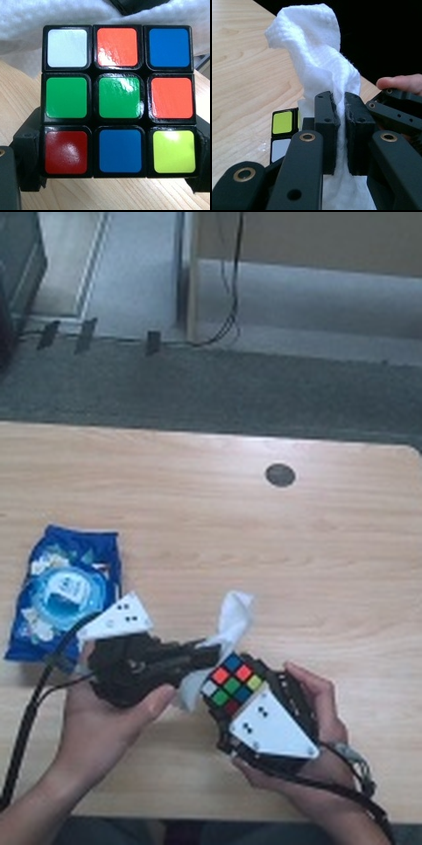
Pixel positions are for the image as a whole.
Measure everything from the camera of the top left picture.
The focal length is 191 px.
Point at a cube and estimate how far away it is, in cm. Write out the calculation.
Pixel: (119, 98)
Edge pixels: (98, 97), (140, 97)
Size in pixels = 140 - 98 = 42 px
Physical size ≈ 1.6 cm
Depth = focal length · physical size / size in pixels = 191 · 1.6 / 42 = 7.3 cm
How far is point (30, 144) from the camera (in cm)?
6.9
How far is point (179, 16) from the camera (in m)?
0.08
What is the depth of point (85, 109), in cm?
7.4
